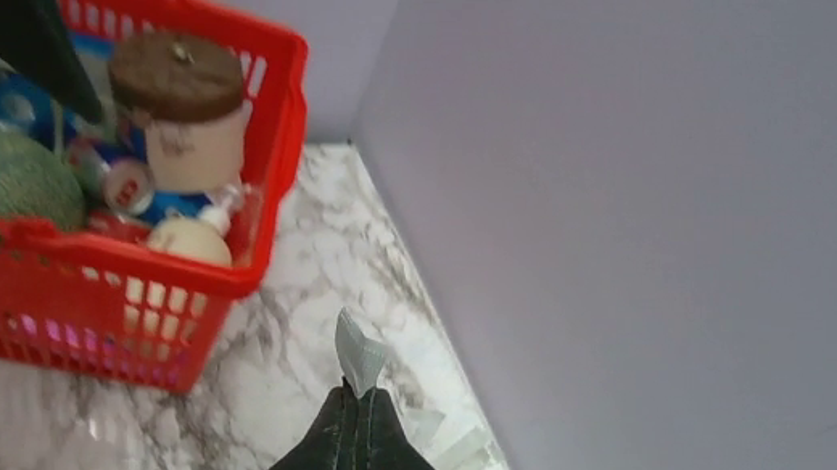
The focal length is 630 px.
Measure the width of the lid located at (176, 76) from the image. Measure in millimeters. 110 millimeters
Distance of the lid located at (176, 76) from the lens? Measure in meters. 0.542 meters
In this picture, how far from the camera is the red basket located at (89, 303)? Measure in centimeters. 47.5 centimeters
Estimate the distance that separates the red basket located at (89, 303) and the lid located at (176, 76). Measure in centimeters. 21.3 centimeters
